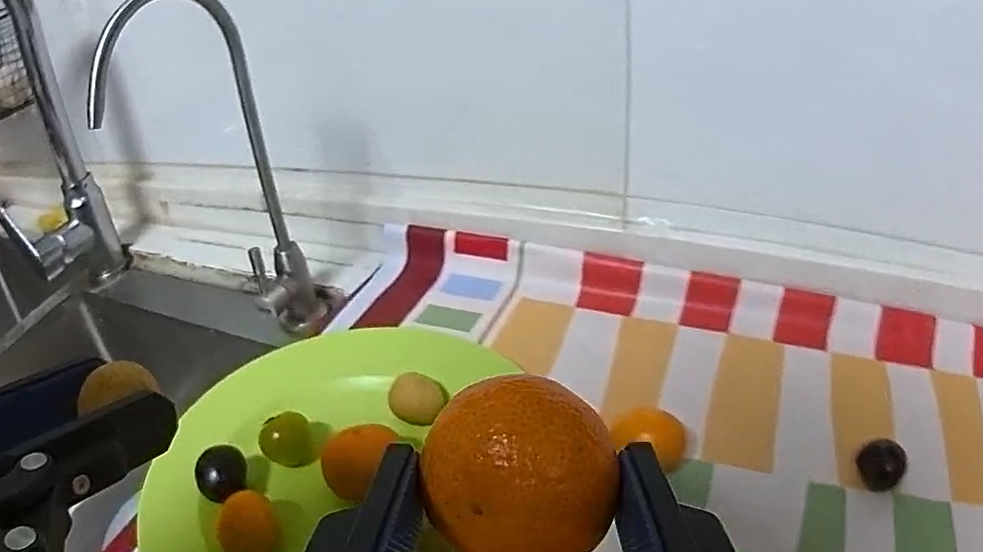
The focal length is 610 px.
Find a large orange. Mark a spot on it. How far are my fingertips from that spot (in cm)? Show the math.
Where the fingertips would meet: at (523, 463), depth ≈ 12.9 cm
Large orange: at (517, 456), depth ≈ 10.5 cm
Ahead = object depth − fingertip depth = 10.5 − 12.9 = -2.4 cm
Right of the fingertips ≈ -0.1 cm
Down from the fingertips ≈ -0.8 cm
Distance = √(ahead² + right² + down²) = √((-2.4)² + (-0.1)² + (-0.8)²) = 2.5 cm
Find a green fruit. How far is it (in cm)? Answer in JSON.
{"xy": [285, 434], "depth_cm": 29.0}
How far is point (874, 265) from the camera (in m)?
0.355
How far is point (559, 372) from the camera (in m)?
0.359
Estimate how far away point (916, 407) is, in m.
0.307
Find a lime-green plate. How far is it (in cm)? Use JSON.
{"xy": [335, 380], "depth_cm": 34.4}
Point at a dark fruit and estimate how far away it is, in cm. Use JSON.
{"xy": [219, 470], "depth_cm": 26.7}
